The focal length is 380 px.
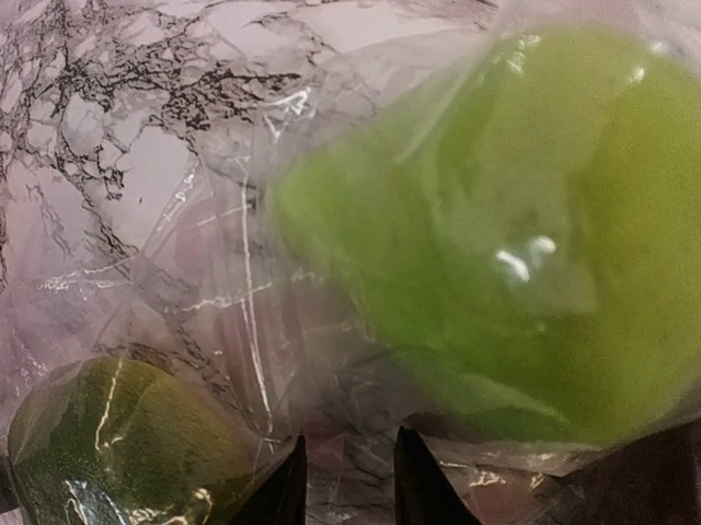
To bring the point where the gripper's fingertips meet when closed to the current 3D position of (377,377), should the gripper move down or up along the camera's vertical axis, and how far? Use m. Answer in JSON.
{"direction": "up", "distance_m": 0.019}

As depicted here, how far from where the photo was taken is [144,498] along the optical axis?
0.100 meters

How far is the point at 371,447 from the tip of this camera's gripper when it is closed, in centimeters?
0.8

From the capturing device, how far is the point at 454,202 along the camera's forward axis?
0.317 ft

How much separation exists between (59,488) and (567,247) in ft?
0.637

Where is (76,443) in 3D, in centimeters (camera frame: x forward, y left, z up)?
(10.3, 9.8, -6.7)

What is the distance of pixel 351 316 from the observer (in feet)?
0.335

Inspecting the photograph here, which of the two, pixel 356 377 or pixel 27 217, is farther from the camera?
pixel 27 217

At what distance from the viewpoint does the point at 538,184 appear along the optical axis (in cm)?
9.4

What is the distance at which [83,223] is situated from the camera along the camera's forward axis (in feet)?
0.405

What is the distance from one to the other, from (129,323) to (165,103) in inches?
3.15

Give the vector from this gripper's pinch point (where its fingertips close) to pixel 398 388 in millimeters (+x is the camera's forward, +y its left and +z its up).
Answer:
(4, -13, 16)

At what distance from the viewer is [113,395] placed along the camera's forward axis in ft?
0.344

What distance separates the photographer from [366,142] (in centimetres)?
10.5

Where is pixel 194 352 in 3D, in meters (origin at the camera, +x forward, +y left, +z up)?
(0.110, 0.046, -0.029)

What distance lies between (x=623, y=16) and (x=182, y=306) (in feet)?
0.616

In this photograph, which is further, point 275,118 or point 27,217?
point 27,217

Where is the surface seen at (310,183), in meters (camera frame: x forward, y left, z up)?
(0.107, 0.009, 0.022)

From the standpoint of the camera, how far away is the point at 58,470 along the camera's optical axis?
0.328 feet

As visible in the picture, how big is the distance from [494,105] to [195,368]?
0.121 meters

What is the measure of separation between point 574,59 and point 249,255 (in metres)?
0.122

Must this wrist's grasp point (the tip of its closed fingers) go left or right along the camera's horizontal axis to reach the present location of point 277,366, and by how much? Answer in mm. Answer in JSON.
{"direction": "left", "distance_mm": 21}

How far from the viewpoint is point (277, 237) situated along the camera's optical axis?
0.108m

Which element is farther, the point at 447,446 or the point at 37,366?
the point at 37,366

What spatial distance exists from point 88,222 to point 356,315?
4.26 inches
